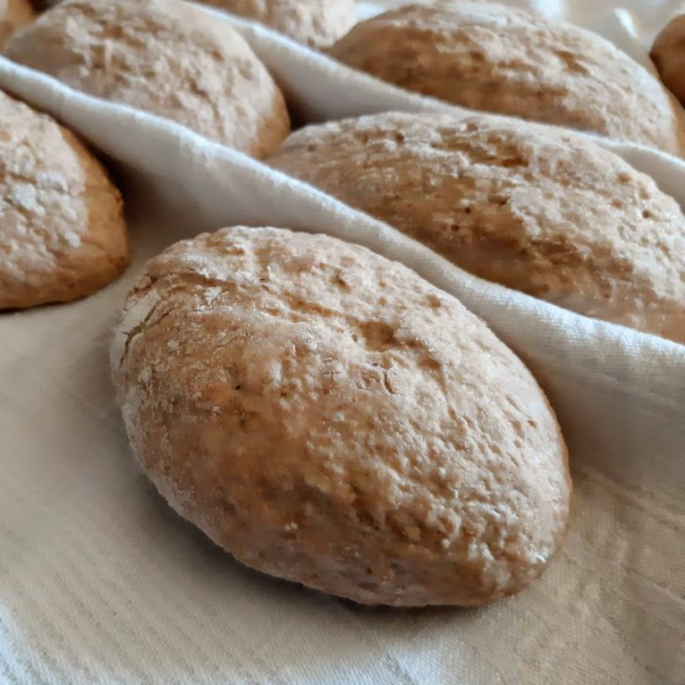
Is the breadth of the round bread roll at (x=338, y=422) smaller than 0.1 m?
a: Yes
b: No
a
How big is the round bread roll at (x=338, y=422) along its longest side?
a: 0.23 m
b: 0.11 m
b
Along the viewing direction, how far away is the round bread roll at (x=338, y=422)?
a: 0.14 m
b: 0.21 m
b
